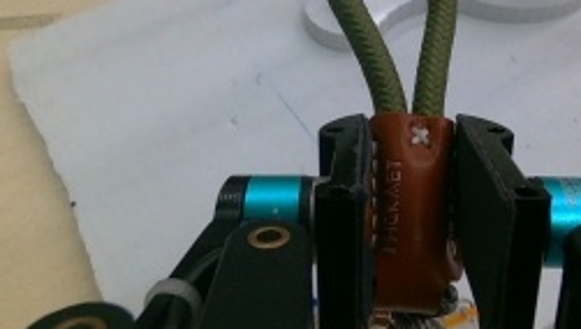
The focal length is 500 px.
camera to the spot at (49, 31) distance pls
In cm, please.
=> Maybe 35.4 cm.
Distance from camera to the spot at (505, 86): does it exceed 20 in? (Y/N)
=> N
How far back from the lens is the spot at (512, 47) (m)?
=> It's roughly 0.319 m from the lens.
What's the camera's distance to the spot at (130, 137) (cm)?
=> I'd say 31.2 cm.
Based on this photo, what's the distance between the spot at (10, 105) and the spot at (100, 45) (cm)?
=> Around 6.9 cm, point to point.
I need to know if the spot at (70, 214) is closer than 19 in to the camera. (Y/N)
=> Y
